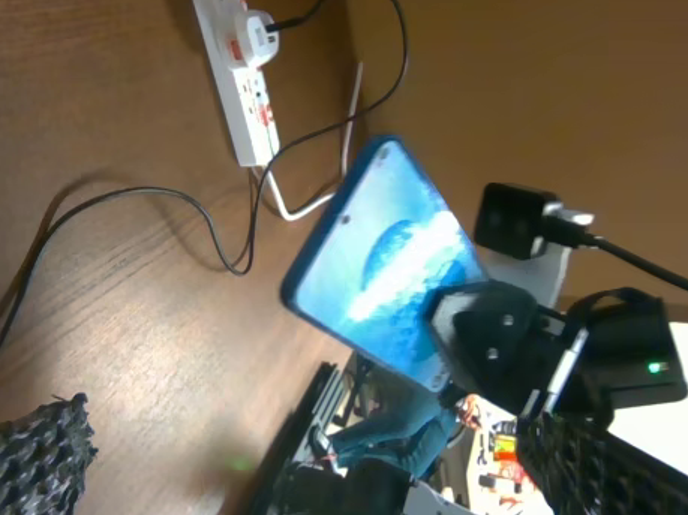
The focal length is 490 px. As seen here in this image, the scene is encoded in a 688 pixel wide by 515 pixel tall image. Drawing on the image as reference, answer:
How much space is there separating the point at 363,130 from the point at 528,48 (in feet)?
0.963

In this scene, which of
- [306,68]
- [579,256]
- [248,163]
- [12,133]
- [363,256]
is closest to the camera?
[363,256]

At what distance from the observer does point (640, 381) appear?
0.320m

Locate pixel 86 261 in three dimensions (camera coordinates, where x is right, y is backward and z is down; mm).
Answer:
(-193, -354, 3)

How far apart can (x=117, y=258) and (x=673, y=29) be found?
0.736 meters

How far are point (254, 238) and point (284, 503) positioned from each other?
313 millimetres

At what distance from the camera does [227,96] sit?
0.493m

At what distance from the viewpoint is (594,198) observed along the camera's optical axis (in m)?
0.801

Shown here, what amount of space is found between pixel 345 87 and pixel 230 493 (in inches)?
24.43

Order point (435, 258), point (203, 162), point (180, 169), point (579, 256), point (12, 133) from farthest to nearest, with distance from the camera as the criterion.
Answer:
point (579, 256) → point (203, 162) → point (180, 169) → point (12, 133) → point (435, 258)

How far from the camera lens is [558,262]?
0.300m

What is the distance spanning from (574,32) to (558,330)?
57.8cm

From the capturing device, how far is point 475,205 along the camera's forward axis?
88.2cm

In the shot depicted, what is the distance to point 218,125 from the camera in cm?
49.9

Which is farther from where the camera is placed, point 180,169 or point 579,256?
point 579,256

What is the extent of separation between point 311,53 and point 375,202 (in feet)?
1.894

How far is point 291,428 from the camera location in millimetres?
651

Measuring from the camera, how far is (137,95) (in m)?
0.400

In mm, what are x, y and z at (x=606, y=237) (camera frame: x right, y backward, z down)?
(435, -826, -34)

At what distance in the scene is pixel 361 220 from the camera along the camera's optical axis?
0.180m

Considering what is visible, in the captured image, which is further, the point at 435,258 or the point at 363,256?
the point at 435,258

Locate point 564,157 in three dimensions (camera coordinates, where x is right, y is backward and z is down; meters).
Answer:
(0.348, -0.785, -0.158)
